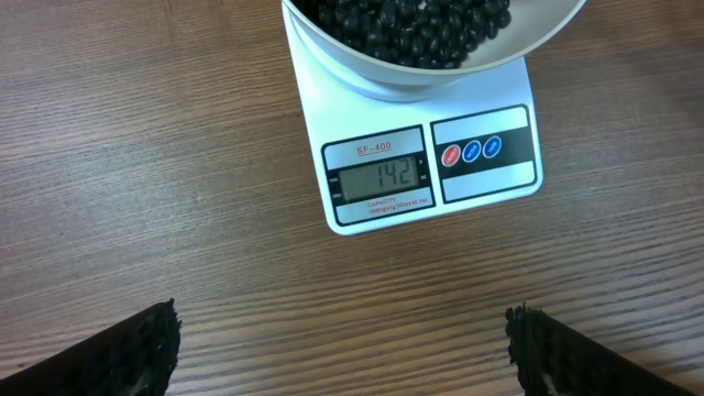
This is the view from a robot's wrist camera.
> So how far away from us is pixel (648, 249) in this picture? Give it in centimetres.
approximately 26.6cm
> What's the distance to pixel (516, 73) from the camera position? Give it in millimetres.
approximately 237mm
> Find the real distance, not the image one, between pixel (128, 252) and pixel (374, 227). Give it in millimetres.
approximately 170mm
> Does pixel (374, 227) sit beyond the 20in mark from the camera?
no
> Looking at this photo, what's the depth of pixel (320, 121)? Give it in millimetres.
approximately 230mm
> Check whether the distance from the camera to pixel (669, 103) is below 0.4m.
yes
